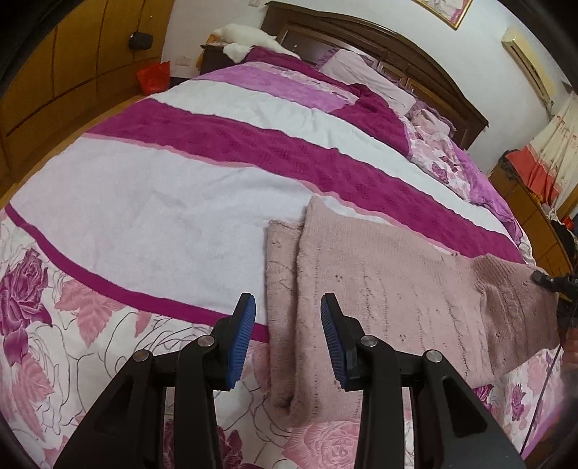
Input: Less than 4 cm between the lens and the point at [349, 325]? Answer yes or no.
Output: no
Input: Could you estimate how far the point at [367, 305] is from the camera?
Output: Around 21 cm.
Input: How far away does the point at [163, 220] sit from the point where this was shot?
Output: The camera is 20 cm from the point at [163, 220].
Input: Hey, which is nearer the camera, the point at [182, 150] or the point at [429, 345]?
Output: The point at [429, 345] is closer to the camera.
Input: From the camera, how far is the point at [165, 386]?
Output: It's 6 cm away.
